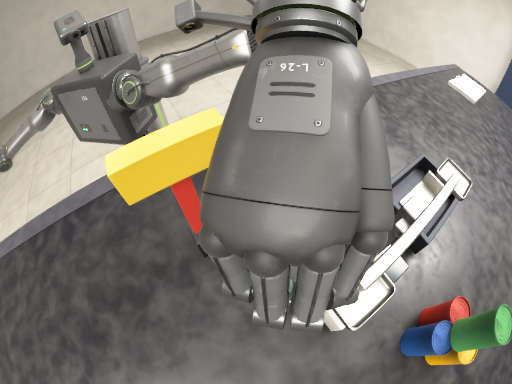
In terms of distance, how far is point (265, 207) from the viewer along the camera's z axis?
8.7cm

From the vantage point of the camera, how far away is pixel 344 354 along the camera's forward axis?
0.280 meters

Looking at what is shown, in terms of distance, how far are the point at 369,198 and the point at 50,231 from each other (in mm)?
642

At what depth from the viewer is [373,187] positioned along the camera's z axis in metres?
0.087

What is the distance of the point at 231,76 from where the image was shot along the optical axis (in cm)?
250.5

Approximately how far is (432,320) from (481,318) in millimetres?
110

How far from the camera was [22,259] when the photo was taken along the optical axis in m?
0.348

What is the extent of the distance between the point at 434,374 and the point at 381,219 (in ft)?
1.438

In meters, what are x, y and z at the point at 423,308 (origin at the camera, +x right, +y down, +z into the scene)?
(0.310, 0.215, 0.307)

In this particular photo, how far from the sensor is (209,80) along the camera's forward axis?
2461 mm

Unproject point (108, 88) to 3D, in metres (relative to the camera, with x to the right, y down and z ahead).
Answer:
(-0.439, -0.308, 0.539)

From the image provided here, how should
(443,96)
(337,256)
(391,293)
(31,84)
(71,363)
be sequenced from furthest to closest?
(31,84) > (443,96) > (71,363) > (391,293) > (337,256)

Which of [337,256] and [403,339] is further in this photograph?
[403,339]

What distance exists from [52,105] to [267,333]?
1064 mm

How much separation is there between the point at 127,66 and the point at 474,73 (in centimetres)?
458.6

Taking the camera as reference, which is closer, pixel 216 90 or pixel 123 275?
pixel 123 275

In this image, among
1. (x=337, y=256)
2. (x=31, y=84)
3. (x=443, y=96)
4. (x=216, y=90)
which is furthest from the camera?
(x=31, y=84)

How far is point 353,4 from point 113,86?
697 millimetres

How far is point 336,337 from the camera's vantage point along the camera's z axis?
0.298 meters

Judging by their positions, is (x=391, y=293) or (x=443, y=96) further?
(x=443, y=96)

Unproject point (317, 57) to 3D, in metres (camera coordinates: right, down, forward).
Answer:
(0.028, -0.061, 0.090)

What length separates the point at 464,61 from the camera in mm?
2240

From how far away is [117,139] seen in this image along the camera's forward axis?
2.342 ft
